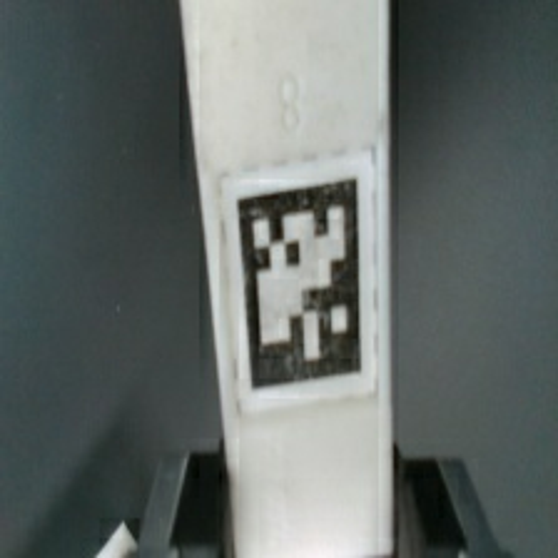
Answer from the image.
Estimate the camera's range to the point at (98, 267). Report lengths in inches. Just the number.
5.4
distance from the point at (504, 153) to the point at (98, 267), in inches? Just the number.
5.5
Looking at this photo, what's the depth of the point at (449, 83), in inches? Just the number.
4.9
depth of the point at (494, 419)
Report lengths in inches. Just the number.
5.9
